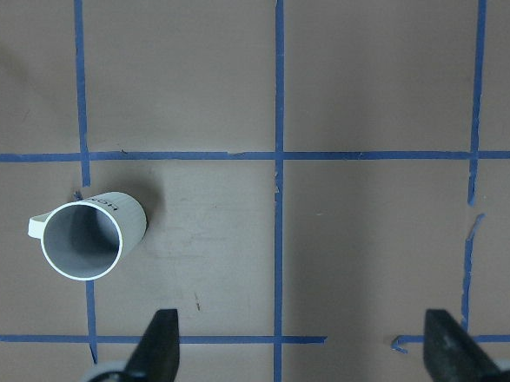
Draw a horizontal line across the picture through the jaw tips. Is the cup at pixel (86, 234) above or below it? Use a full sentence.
In the picture, the cup at pixel (86, 234) is above the jaw tips.
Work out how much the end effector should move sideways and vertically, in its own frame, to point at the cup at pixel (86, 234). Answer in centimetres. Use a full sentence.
Move the gripper 23.8 centimetres to the left and 5.4 centimetres down.
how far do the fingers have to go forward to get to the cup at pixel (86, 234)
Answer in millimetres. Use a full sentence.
The approach depth from the fingertips to the cup at pixel (86, 234) is about 332 millimetres.
